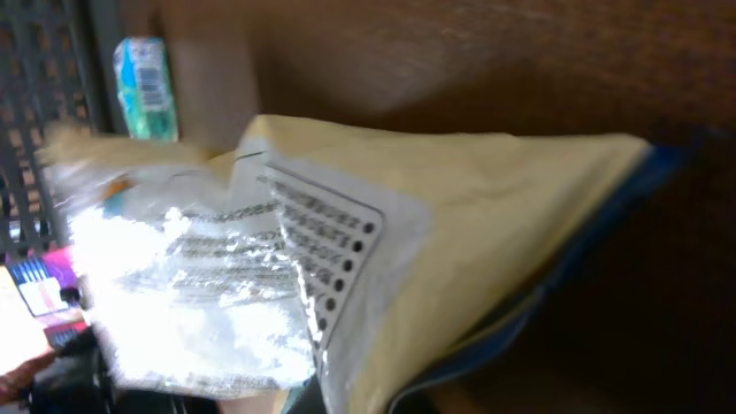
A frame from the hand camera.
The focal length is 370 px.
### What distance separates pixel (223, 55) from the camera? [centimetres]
17.7

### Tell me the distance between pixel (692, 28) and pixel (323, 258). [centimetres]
6.3

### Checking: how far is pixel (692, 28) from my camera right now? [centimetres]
4.5

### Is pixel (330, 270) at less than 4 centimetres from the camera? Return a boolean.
False

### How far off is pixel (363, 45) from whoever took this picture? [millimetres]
94

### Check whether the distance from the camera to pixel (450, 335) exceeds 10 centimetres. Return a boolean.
False

